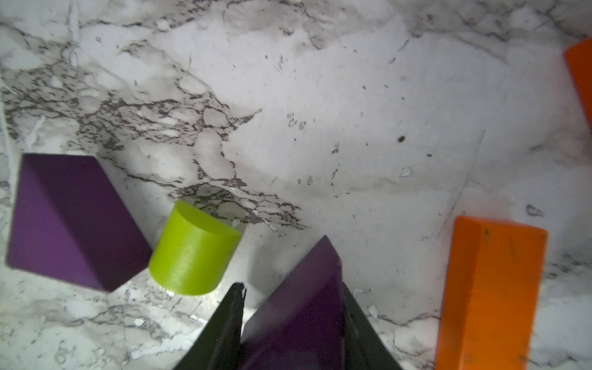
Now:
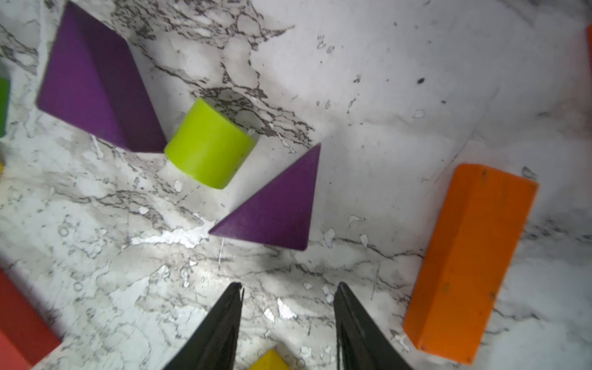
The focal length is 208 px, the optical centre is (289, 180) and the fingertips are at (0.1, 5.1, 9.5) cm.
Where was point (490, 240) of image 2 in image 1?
[508, 300]
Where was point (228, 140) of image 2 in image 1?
[211, 247]
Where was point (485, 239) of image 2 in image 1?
[502, 300]
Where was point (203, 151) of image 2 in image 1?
[187, 264]
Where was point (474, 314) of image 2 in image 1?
out of view
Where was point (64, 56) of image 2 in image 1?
[27, 212]
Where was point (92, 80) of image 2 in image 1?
[59, 228]
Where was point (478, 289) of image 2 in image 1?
[505, 354]
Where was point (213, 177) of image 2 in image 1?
[202, 285]
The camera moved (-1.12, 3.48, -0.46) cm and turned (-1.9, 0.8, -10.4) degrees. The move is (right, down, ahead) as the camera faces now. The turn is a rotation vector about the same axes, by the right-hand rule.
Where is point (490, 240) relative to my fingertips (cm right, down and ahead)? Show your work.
Same point in image 1: (508, 300)
Lens distortion: small
With the camera's turn undone = (508, 300) rotated by (1.9, -0.8, 10.4) degrees = (474, 325)
Shift in y = 325 - 240 = 85 px
Pixels from centre = 325 - 180 = 145 px
Depth = (focal length × move down - pixels from centre × move ahead) / shift = (208 × 3.48 - 145 × (-0.46)) / 85 = (723.84 - (-66.7)) / 85 = 790.54 / 85 = 9.3 cm
Right of the camera ≈ 9.1 cm
Down from the camera ≈ 2.5 cm
From the fingertips = (right, down, depth) - fingertips = (9.1, 2.5, 9.3) - (0.1, 5.1, 9.5) = (9.0, -2.6, -0.2) cm
Would the fingertips close on that exact spot? no
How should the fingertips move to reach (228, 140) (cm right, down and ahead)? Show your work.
Same point in image 1: (211, 247)
Lens distortion: small, but non-square pixels can throw off triangulation
Estimated depth ≈ 9.5 cm
Right of the camera = (x - centre x) × depth / focal length = (228 - 289) × 9.5 / 208 = -2.8 cm
Down from the camera = (y - centre y) × depth / focal length = (140 - 180) × 9.5 / 208 = -1.8 cm
From the fingertips = (right, down, depth) - fingertips = (-2.8, -1.8, 9.5) - (0.1, 5.1, 9.5) = (-2.9, -6.9, 0.0) cm
Would the fingertips close on that exact spot? no
